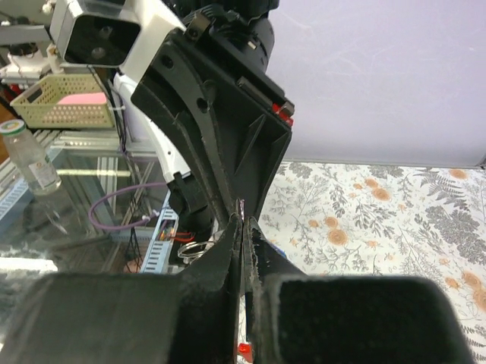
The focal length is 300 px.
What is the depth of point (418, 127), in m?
0.771
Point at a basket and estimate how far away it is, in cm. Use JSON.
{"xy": [38, 106], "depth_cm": 86.0}
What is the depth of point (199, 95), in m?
0.175
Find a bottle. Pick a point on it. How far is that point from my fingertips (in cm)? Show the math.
Where the fingertips would meet: pixel (244, 222), depth ≈ 14.9 cm
Bottle: pixel (27, 155), depth ≈ 61.1 cm
Forward = object depth - fingertip depth = 61.1 - 14.9 = 46.2 cm
Right of the fingertips ≈ -45.2 cm
Down from the fingertips ≈ -8.2 cm
Straight-line distance = √(forward² + right² + down²) = √(46.2² + (-45.2)² + (-8.2)²) = 65.2 cm
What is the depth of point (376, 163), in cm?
78.8
